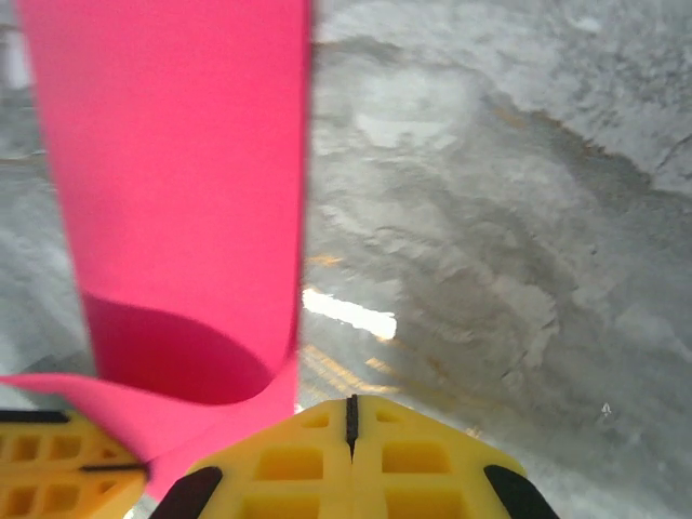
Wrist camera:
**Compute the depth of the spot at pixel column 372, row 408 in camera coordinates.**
8.4 cm.

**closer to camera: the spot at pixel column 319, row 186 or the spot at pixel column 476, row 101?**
That's the spot at pixel column 476, row 101.

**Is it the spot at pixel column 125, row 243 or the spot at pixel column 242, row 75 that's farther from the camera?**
The spot at pixel column 125, row 243 is further away.

